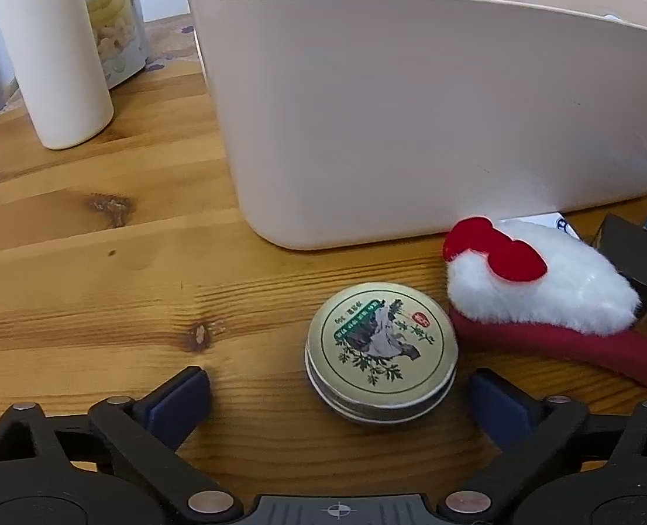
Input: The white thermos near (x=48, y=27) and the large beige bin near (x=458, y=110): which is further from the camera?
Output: The white thermos
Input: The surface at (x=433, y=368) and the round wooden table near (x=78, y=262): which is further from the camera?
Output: The round wooden table near (x=78, y=262)
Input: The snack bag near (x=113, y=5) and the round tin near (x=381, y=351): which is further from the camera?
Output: The snack bag
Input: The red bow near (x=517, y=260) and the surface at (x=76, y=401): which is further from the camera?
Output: The surface at (x=76, y=401)
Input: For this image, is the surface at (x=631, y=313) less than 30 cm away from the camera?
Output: Yes
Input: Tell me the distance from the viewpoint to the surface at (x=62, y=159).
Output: 0.268 m
